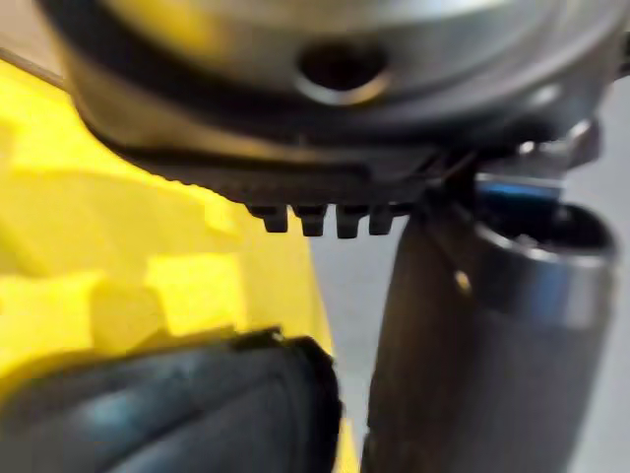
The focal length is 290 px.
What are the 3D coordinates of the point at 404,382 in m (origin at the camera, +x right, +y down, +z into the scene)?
(0.018, 0.030, 0.069)

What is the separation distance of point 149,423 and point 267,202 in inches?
3.96

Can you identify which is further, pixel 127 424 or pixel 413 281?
pixel 127 424

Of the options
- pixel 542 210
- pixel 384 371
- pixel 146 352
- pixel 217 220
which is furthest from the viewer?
pixel 217 220

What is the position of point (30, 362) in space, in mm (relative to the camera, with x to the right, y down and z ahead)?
(-120, 44, 116)

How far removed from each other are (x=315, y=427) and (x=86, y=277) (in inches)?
7.14

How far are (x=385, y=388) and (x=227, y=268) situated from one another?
7.87 inches

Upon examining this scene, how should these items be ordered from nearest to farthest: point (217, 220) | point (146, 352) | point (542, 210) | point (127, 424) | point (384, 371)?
point (542, 210) < point (384, 371) < point (127, 424) < point (146, 352) < point (217, 220)

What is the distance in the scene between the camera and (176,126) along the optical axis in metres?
0.048

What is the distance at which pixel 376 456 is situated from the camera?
85mm

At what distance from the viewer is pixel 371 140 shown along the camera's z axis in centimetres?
4.7

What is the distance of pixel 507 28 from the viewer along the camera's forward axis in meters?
0.036

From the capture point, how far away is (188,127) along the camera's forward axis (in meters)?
0.048

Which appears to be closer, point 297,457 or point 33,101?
point 33,101

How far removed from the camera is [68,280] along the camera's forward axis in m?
0.139

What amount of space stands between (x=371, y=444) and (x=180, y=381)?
0.094 meters

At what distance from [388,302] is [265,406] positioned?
0.144 m

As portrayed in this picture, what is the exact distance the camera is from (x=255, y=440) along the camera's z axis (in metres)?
0.168

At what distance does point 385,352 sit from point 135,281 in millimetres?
158

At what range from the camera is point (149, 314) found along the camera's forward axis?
17.2cm

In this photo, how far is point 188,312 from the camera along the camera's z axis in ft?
0.653

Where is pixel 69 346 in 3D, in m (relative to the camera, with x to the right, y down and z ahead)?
(-0.116, 0.042, 0.131)

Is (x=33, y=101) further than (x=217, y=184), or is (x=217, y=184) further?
(x=33, y=101)
